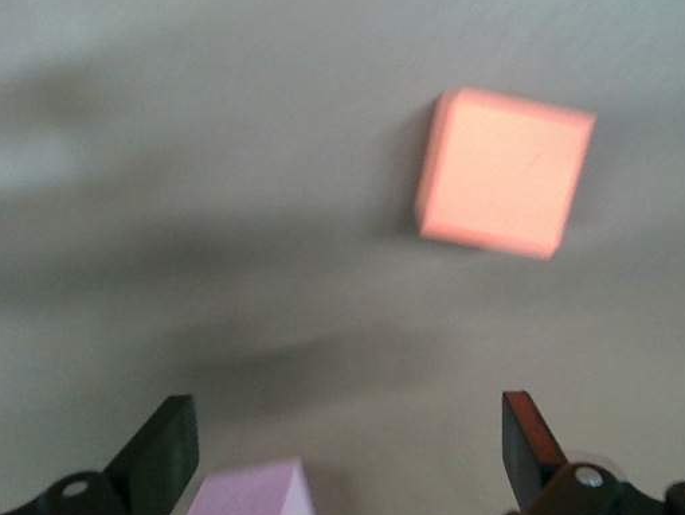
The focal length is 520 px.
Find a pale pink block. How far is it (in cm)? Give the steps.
Pixel: (267, 484)
Edge pixels: (196, 495), (308, 495)
Span in the image = 308 - 196 = 112 px
Real span ≈ 6.6 cm
Depth = focal length · real span / span in the image = 520 · 6.6 / 112 = 30.6 cm
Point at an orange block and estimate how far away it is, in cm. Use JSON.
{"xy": [507, 155], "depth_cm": 21.2}
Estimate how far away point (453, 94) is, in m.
0.27
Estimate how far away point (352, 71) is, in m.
0.27
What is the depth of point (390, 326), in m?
0.30
